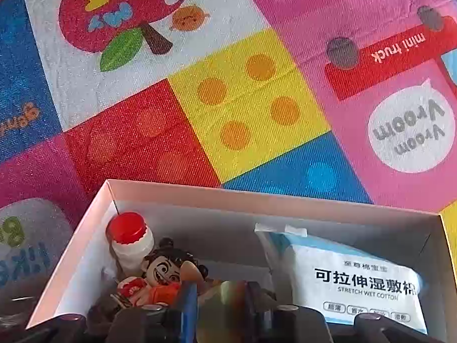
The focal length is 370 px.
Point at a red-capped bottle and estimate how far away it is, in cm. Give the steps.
Location: (130, 240)
Endpoints: (119, 214), (141, 261)
Span in pixels = sqrt((141 - 119)**2 + (261 - 214)**2) = 52 px
Real span ~ 3.1 cm
Distance = focal length * real span / span in pixels = 370 * 3.1 / 52 = 22.1 cm
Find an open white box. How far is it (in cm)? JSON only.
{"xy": [263, 197], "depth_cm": 19.8}
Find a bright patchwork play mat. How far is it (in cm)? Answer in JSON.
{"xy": [248, 104], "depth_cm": 28.2}
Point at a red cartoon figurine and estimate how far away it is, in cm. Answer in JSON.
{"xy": [163, 279], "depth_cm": 20.6}
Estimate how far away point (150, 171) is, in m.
0.279
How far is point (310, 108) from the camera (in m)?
0.280
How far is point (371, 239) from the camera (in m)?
0.197
